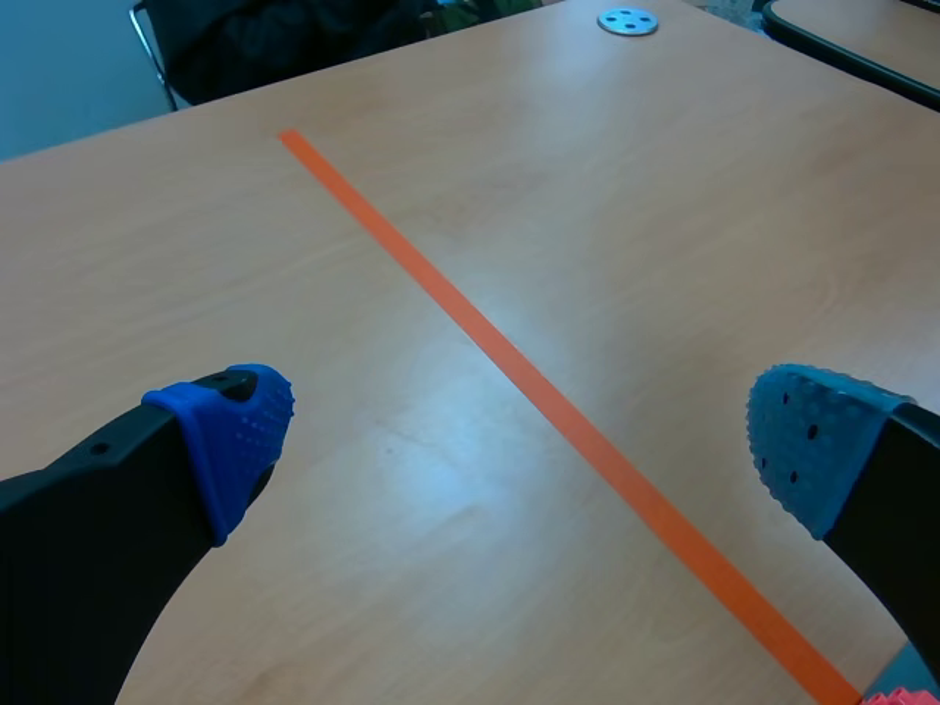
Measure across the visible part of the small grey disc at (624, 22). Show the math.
Actual span ≈ 7.3 cm
Endpoints: (598, 22), (657, 22)
Span in the image = 657 - 598 = 59 px
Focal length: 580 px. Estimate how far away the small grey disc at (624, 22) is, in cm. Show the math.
Distance from the camera = focal length * actual span / span in the image = 580 * 7.3 / 59 = 71.8 cm
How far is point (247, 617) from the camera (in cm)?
27.8
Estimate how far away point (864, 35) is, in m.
0.70
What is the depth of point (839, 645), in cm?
27.6
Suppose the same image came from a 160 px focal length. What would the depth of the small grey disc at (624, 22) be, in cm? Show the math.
Distance from the camera = focal length * actual span / span in the image = 160 * 7.3 / 59 = 19.8 cm
